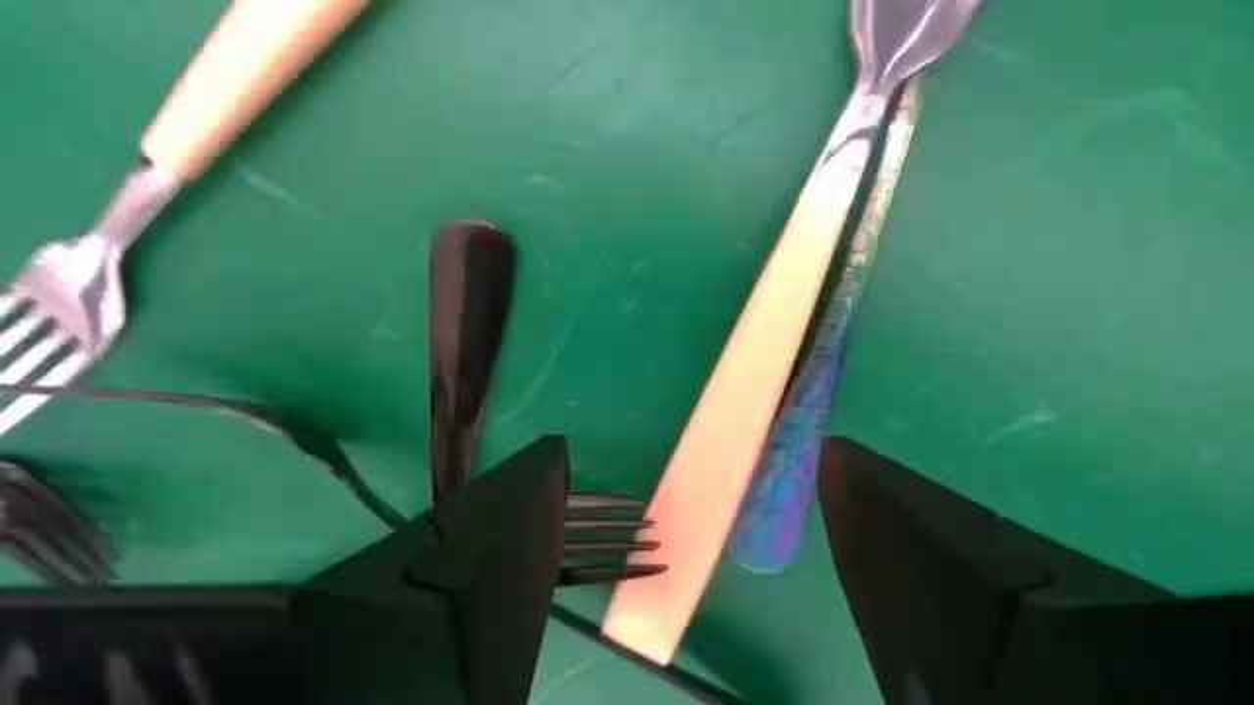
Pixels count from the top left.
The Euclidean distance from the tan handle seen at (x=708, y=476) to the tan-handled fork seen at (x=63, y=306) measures 6.3 inches.
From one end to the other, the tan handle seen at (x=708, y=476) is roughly 5.2 inches.
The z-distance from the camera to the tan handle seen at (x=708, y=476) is 5.7 inches.
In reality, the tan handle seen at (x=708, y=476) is 0.6 inches wide.
